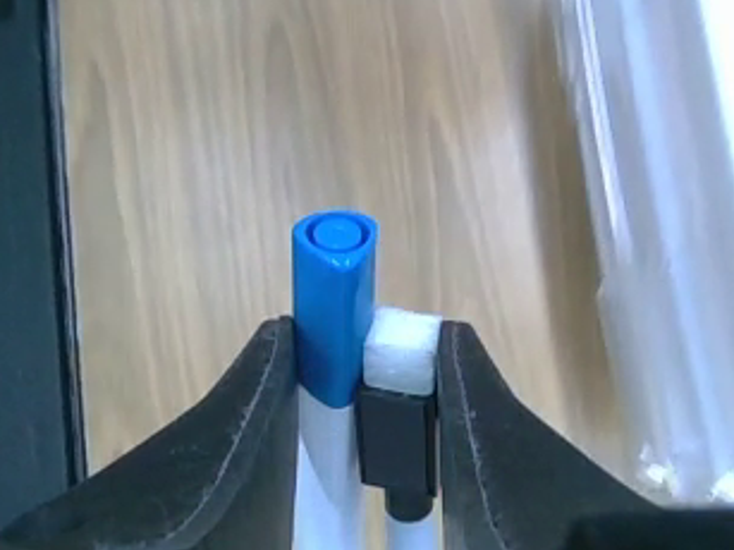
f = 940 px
1. Of the two, the point at x=620, y=53 and the point at x=240, y=422, which is closest to the camera? Tell me briefly.
The point at x=240, y=422, by the look of it.
2. Of the two, the point at x=245, y=192 and the point at x=316, y=410, which is closest to the camera? Tell me briefly.
The point at x=316, y=410, by the look of it.
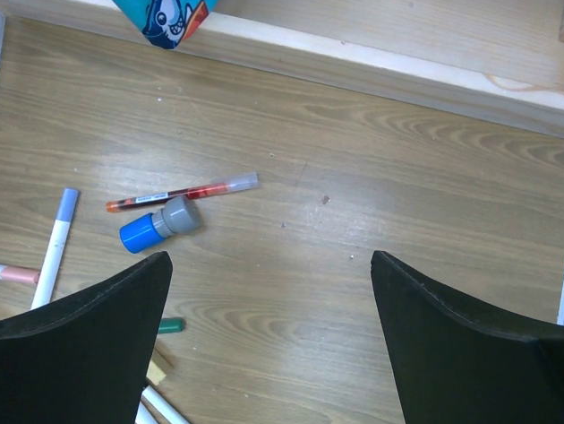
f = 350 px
3. Of the two, the point at x=72, y=379 and the point at x=86, y=33, which is closest to the camera? Tell me briefly.
The point at x=72, y=379, by the look of it.
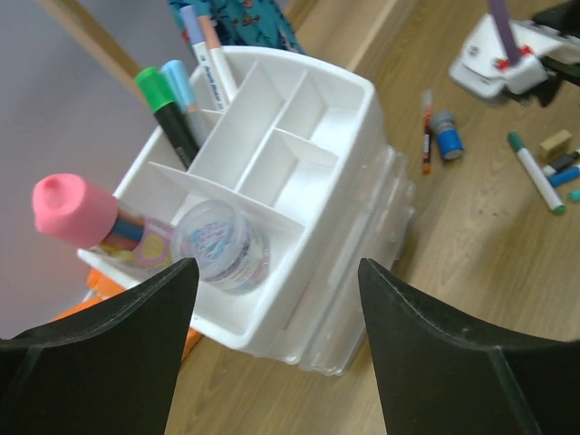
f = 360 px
4. Of the two, the point at x=149, y=340 and the point at x=334, y=304, which is closest to the camera? Tell me briefly.
The point at x=149, y=340, by the look of it.
